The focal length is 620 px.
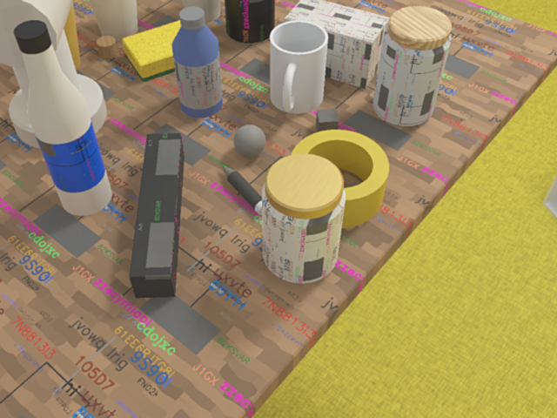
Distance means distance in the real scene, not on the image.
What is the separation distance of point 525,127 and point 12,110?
1.876 metres

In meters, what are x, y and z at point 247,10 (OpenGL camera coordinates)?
(-0.044, 0.282, -0.885)

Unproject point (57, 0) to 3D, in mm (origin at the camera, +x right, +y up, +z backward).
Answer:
(-245, 231, -679)

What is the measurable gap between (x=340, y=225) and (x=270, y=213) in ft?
0.246

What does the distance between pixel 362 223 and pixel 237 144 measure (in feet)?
0.587

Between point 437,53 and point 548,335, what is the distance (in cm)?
121.2

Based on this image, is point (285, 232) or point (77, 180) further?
point (77, 180)

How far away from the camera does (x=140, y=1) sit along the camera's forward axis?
1.012m

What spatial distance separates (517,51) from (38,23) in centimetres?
67.2

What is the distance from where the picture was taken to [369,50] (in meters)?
0.820

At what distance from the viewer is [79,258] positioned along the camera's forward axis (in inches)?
26.66

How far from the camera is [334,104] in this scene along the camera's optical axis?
84.6cm

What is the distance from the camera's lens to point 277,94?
0.824 m

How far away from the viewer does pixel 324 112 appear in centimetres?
79.9

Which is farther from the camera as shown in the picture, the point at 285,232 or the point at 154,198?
the point at 154,198

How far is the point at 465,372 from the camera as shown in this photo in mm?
1622

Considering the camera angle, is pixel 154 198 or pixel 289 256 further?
pixel 154 198

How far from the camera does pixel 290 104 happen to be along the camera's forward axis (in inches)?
30.81

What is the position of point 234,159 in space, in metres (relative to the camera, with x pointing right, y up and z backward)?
(-0.055, 0.061, -0.777)

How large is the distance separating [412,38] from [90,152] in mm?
383

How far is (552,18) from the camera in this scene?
2.652m
